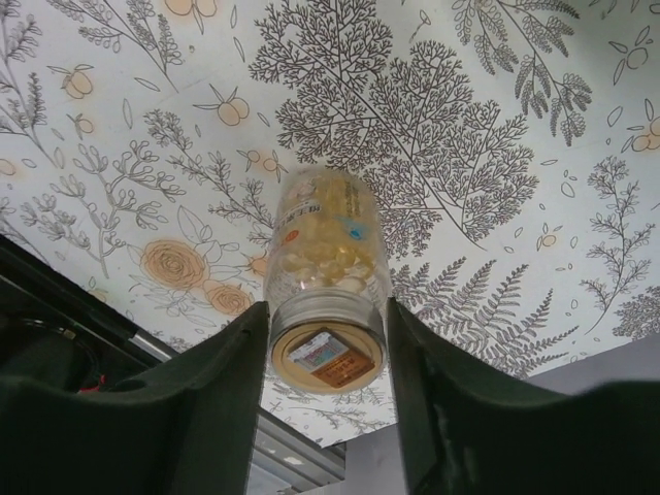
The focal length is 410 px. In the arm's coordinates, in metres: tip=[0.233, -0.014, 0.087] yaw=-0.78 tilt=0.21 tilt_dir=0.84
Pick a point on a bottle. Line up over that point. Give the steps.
Bottle: at (326, 284)
Going straight down, the gripper lands at: (326, 304)
Error right in the image ≈ 0.000 m
Error up in the image ≈ 0.013 m
Image right, in the arm's axes = (cos(yaw), sin(yaw)) = (cos(-0.78), sin(-0.78)) = (0.711, -0.703)
Image up, in the arm's axes = (-sin(yaw), cos(yaw)) = (0.703, 0.711)
Move = error right × image right + error up × image up = 0.000 × (0.711, -0.703) + 0.013 × (0.703, 0.711) = (0.009, 0.009) m
New position = tip + move = (0.233, -0.014) + (0.009, 0.009) = (0.242, -0.005) m
Length of the move = √(0.009² + 0.009²) = 0.013 m
Lined up already (within 0.02 m)? 0.013 < 0.02, so yes
